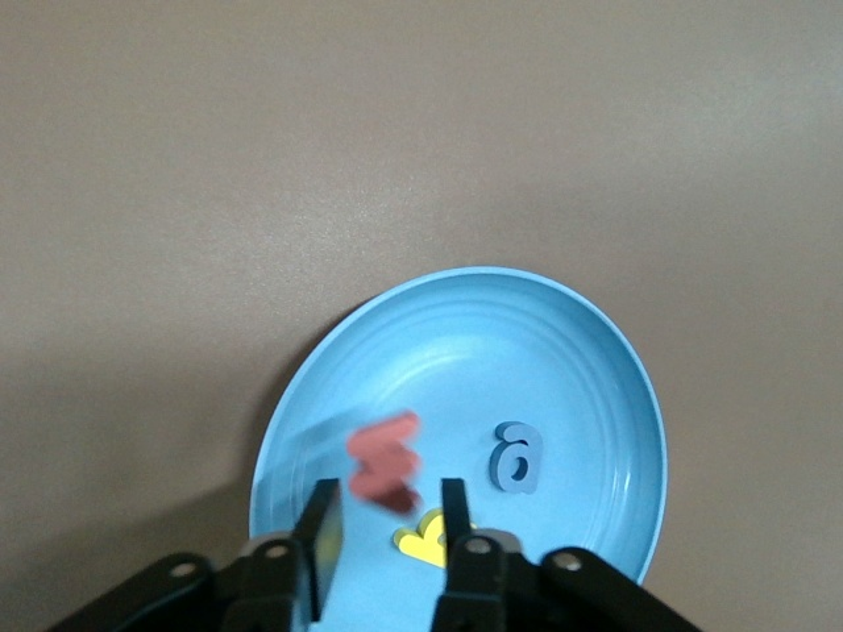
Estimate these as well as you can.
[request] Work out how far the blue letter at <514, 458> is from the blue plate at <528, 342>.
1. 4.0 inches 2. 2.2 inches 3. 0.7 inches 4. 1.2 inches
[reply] 2. 2.2 inches
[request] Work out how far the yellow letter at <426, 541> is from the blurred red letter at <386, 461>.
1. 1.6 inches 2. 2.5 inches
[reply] 1. 1.6 inches
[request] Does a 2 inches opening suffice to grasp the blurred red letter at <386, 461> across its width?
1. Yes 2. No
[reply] 1. Yes
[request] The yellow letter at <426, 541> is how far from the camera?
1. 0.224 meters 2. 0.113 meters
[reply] 1. 0.224 meters
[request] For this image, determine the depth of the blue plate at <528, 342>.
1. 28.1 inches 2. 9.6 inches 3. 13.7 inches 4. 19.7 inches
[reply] 2. 9.6 inches
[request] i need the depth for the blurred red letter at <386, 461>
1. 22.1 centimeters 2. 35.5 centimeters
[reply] 1. 22.1 centimeters
